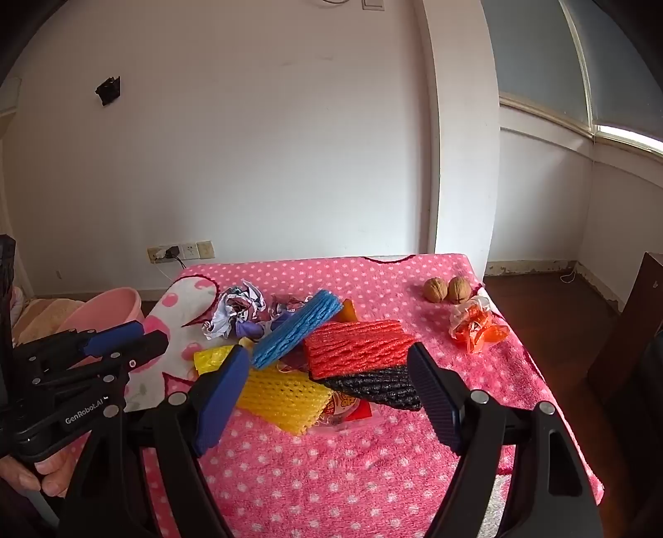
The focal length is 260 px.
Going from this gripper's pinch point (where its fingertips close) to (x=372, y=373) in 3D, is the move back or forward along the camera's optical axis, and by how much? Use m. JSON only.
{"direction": "forward", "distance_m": 0.049}

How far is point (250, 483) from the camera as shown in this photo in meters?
0.142

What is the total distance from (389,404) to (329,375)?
50 mm

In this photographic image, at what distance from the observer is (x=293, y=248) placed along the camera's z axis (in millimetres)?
1110

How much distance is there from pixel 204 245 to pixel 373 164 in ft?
2.748

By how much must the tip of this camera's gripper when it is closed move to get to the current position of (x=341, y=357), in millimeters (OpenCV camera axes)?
(7, 18, 45)

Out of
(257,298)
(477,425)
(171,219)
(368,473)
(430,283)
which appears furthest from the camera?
(171,219)

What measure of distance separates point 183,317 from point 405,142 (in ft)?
3.103

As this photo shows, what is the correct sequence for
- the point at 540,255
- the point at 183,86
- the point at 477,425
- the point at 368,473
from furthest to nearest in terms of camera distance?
the point at 540,255
the point at 183,86
the point at 368,473
the point at 477,425

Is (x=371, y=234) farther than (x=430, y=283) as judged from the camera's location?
Yes

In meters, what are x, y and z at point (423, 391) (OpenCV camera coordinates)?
(0.038, 0.045, 0.092)

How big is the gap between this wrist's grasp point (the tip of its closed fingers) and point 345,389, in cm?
6.5

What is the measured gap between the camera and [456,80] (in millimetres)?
614

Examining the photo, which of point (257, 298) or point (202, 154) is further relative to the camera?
point (202, 154)

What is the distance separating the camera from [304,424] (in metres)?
0.161

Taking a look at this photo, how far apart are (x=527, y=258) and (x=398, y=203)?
92.9 centimetres

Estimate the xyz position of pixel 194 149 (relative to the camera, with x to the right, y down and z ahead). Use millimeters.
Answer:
(-575, -562, 871)

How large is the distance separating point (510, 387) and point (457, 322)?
94mm

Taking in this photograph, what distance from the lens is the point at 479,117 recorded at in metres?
0.678

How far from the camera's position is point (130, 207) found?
0.989 m

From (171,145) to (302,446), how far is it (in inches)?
47.52

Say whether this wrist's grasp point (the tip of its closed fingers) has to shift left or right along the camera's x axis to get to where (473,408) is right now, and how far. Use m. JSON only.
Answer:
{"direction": "right", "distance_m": 0.046}

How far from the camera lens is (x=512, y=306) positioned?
1004mm

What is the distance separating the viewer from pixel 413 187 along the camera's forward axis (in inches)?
37.62

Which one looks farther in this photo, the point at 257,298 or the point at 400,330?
the point at 257,298

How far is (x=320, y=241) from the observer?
1092 millimetres

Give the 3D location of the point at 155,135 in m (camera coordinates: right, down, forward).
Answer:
(-0.793, -0.661, 0.817)
